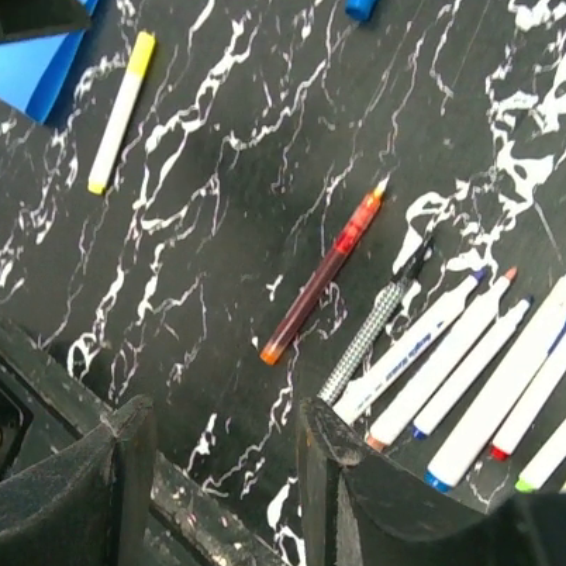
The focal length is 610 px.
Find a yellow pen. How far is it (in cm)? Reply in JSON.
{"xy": [123, 92], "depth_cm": 45.5}
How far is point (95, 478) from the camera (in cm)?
9.2
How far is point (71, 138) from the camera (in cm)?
49.8
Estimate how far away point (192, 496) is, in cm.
38.2
